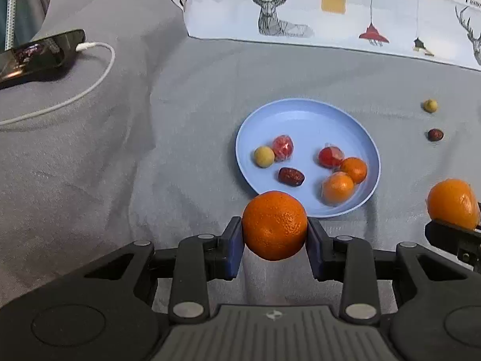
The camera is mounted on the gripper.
The real-world width of the small orange fruit at (275, 220) is close to 30 mm.
The light blue plate at (314, 125) sits 436 mm from the camera.
A straight line from the light blue plate at (314, 125) to the phone at (44, 59) would be 371 mm long.
